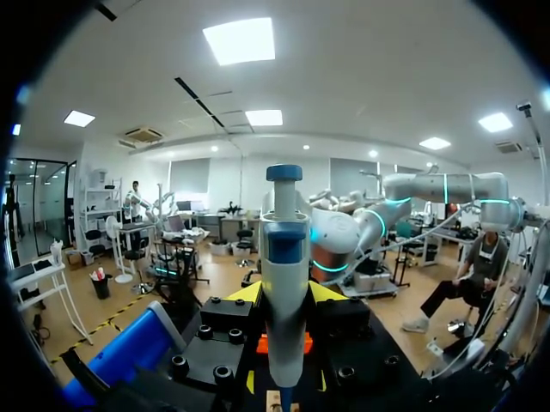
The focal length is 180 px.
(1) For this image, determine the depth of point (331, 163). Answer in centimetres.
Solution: 521.7 centimetres.
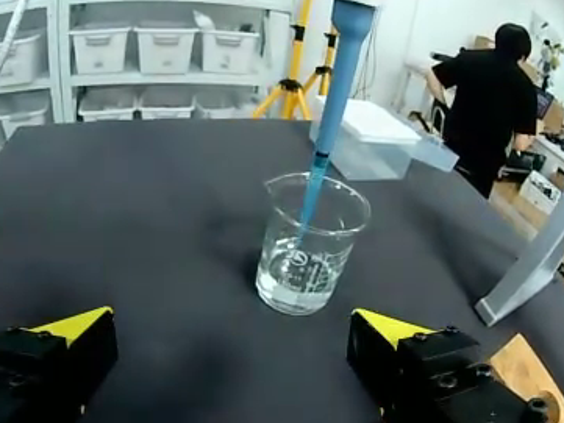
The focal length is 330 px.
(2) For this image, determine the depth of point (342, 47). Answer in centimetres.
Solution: 13.9 centimetres.
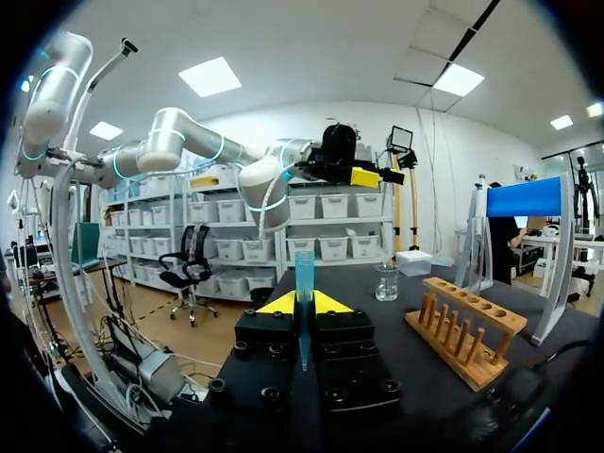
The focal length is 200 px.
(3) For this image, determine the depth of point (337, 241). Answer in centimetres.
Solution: 189.3 centimetres.
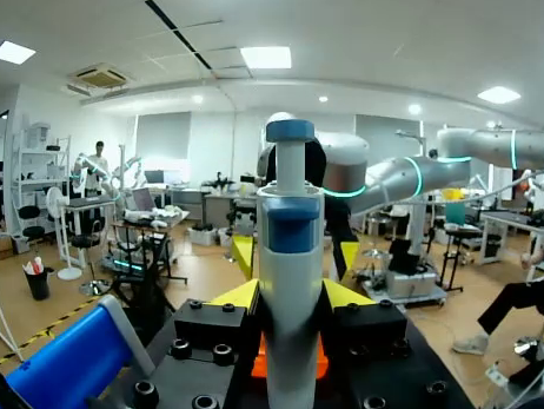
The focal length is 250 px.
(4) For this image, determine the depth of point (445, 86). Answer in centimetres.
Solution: 285.6 centimetres.
